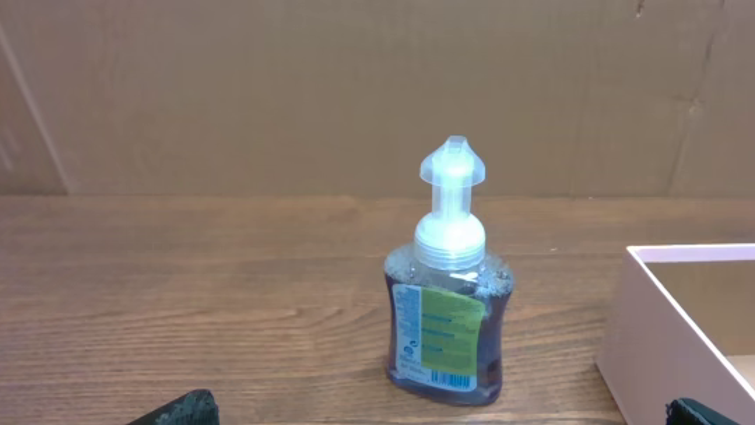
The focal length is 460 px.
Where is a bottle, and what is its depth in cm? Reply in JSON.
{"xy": [450, 281], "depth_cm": 26.1}
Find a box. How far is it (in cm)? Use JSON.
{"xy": [748, 329], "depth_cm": 34.4}
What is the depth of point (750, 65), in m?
0.560
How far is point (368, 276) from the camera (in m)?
0.446
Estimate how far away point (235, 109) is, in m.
0.541
